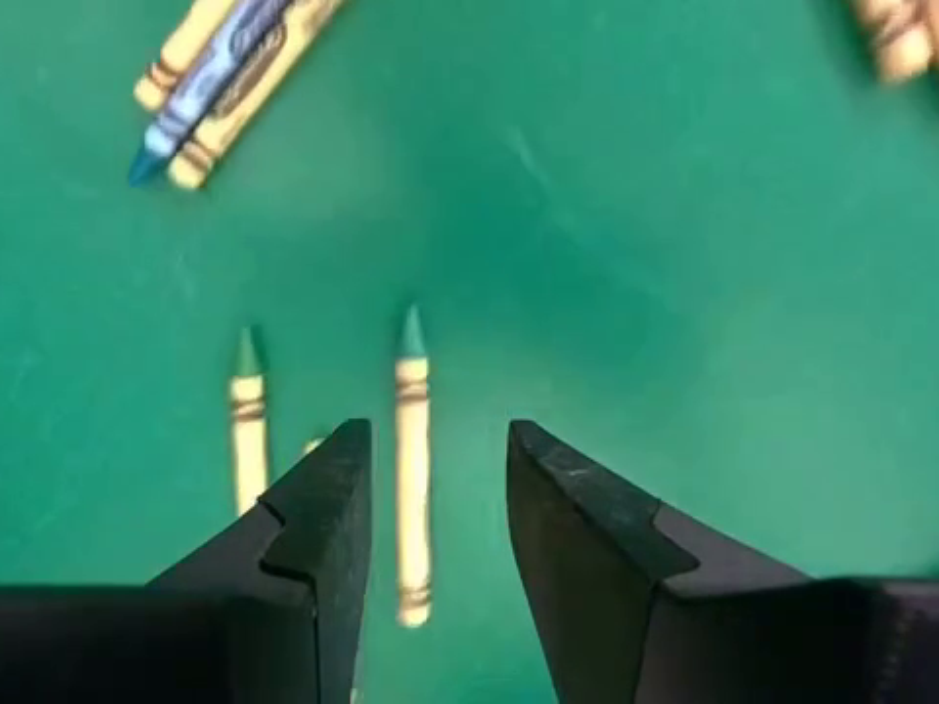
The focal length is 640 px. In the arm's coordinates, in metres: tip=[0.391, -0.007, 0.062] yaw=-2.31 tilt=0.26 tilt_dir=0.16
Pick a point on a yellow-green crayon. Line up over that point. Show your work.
Yellow-green crayon: at (415, 362)
Going straight down, the gripper lands at: (477, 374)
Error right in the image ~ -0.016 m
Error up in the image ~ 0.003 m
Image right, in the arm's axes = (cos(yaw), sin(yaw)) = (cos(-2.31), sin(-2.31)) = (-0.674, -0.739)
Image up, in the arm's axes = (-sin(yaw), cos(yaw)) = (0.739, -0.674)
Move = error right * image right + error up * image up = -0.016 * (-0.674, -0.739) + 0.003 * (0.739, -0.674) = (0.013, 0.010) m
Target = tip + move = (0.391, -0.007) + (0.013, 0.010) = (0.404, 0.003) m
Length of the move = sqrt(0.013**2 + 0.010**2) = 0.016 m
Lined up already (within 0.02 m)? 0.016 < 0.02, so yes
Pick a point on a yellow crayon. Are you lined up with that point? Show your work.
Yellow crayon: at (284, 45)
Going straight down, the gripper lands at: (477, 374)
Error right in the image ~ -0.047 m
Error up in the image ~ 0.080 m
Image right, in the arm's axes = (cos(yaw), sin(yaw)) = (cos(-2.31), sin(-2.31)) = (-0.674, -0.739)
Image up, in the arm's axes = (-sin(yaw), cos(yaw)) = (0.739, -0.674)
Move = error right * image right + error up * image up = -0.047 * (-0.674, -0.739) + 0.080 * (0.739, -0.674) = (0.091, -0.019) m
Target = tip + move = (0.391, -0.007) + (0.091, -0.019) = (0.482, -0.026) m
Length of the move = sqrt(0.091**2 + (-0.019)**2) = 0.093 m
Lined up (within 0.02 m)? 0.093 >= 0.02, so no
